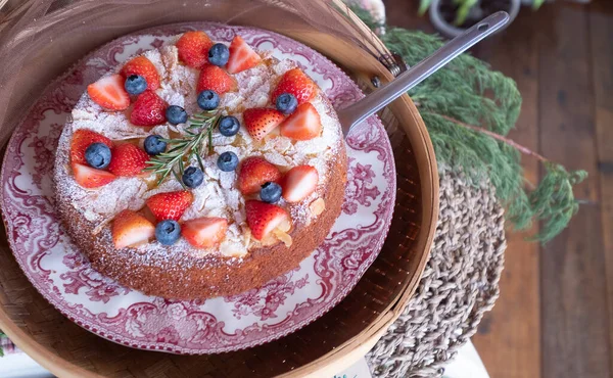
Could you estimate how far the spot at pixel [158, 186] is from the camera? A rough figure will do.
63 cm
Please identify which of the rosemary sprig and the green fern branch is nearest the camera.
the rosemary sprig
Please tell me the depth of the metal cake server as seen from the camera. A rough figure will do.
70 cm
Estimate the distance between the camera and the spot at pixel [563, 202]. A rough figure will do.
91 cm
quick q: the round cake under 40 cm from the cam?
no
